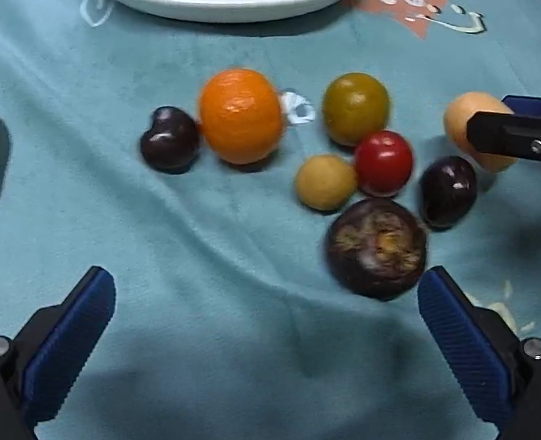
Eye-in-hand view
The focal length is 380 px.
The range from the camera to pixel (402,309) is 0.159 m.
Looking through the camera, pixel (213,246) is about 0.166 m away.
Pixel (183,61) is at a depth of 0.222 m.
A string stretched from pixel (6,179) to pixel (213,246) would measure 0.123 m.
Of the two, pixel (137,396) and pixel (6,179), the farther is pixel (6,179).
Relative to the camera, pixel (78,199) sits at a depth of 0.170 m.
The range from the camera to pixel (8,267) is 0.150 m.
